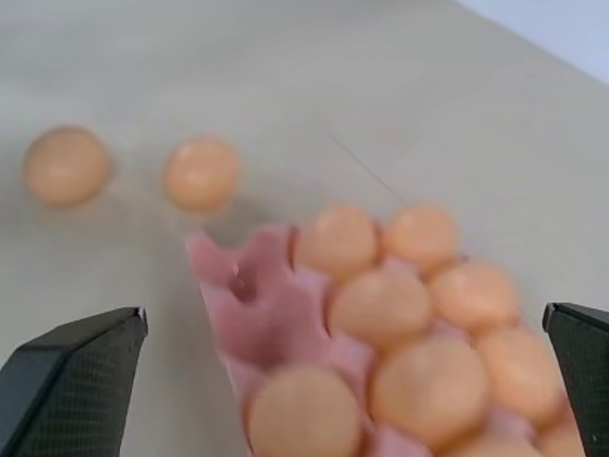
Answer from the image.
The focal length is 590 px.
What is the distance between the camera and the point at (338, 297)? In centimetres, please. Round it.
It's about 25 cm away.
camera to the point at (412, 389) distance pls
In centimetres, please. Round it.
Maybe 20 cm.
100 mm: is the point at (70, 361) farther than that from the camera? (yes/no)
no
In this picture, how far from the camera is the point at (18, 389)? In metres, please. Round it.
0.07 m.
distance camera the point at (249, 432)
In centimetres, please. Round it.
Looks like 19 cm.
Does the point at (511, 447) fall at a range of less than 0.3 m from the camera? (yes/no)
yes
